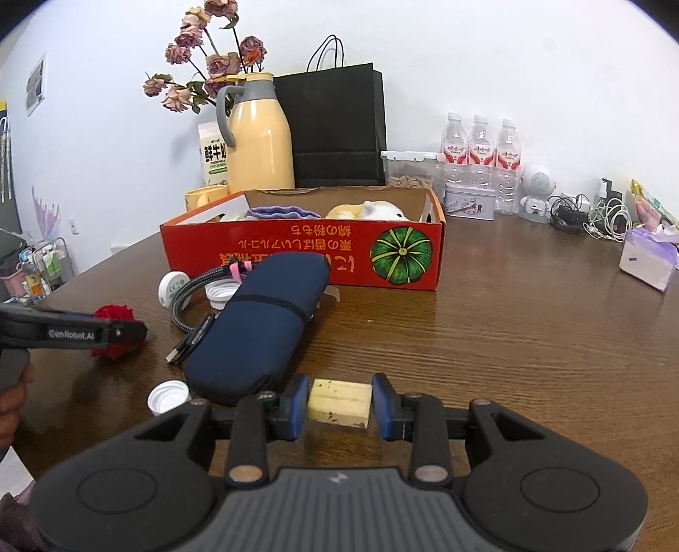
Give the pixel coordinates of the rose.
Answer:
[114,314]

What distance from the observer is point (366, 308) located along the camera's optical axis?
287 millimetres

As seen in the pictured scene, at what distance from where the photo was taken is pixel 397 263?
29.9 centimetres

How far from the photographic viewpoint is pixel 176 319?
252 millimetres

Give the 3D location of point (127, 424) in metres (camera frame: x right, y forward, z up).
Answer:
(-0.142, 0.165, -0.079)

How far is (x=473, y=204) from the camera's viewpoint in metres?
0.571

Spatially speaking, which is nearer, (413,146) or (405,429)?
(405,429)

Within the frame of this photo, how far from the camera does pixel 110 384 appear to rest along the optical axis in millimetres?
199

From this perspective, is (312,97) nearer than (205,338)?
No

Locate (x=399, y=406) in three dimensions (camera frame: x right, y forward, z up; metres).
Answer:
(0.020, 0.101, -0.033)

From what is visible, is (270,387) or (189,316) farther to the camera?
(189,316)

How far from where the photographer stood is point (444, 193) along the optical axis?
25.10 inches

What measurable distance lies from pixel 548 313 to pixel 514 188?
0.473 meters

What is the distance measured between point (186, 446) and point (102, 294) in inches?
16.19

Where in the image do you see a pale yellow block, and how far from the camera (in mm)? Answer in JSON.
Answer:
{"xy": [339, 401], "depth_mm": 131}

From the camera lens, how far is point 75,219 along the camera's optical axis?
3.904 feet

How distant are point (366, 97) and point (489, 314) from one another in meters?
0.520

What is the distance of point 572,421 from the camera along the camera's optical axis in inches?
5.98

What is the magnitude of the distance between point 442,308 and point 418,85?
1.990 feet
